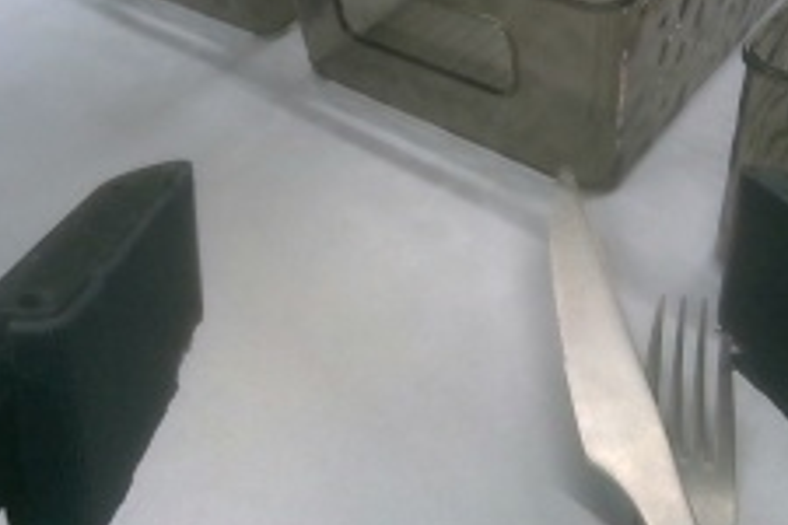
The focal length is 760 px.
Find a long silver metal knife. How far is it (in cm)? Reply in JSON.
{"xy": [621, 428], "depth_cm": 18.8}
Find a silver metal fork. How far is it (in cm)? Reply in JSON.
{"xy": [688, 379], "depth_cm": 21.0}
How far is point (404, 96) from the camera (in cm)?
30.6
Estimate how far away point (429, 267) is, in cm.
25.2
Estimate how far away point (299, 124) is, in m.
0.320
